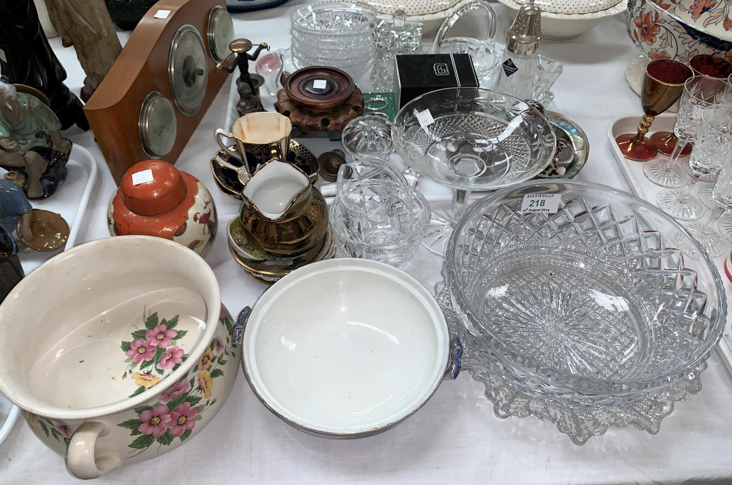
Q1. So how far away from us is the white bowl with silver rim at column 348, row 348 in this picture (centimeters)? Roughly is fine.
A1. 62 cm

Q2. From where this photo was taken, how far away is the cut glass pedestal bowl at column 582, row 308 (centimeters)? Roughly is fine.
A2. 69 cm

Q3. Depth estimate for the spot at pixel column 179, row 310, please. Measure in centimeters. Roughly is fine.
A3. 63 cm

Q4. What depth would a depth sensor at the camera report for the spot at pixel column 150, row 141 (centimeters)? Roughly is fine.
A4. 77 cm

